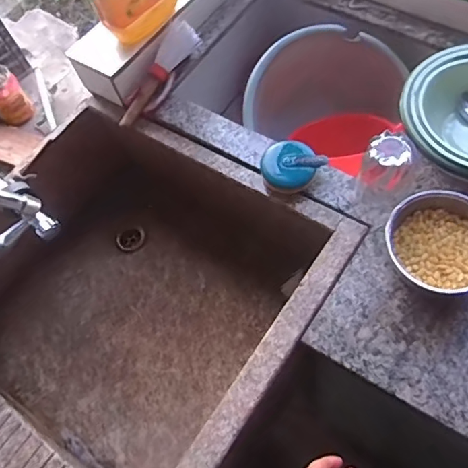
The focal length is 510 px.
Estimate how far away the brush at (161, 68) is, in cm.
88.8
